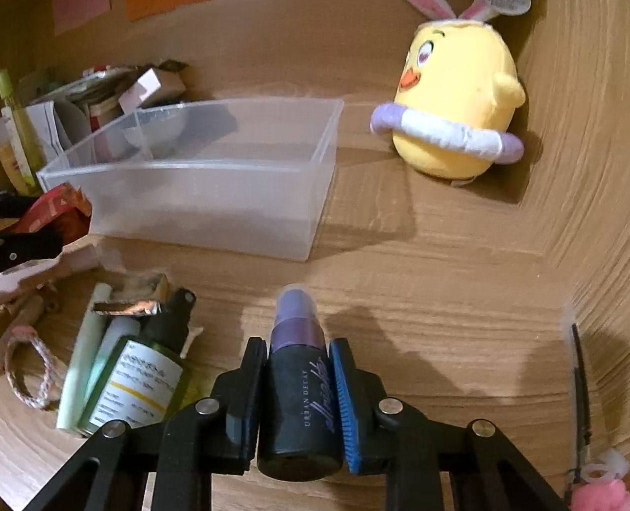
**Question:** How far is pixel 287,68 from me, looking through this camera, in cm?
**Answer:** Roughly 36.3 cm.

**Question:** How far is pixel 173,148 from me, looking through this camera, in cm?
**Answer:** Roughly 33.5 cm.

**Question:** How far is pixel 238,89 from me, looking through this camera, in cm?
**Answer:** Roughly 38.8 cm.

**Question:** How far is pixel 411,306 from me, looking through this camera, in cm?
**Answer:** Roughly 18.4 cm.

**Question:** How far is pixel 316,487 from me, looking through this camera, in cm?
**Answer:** Roughly 10.6 cm.

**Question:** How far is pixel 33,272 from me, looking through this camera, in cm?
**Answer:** Roughly 15.2 cm.

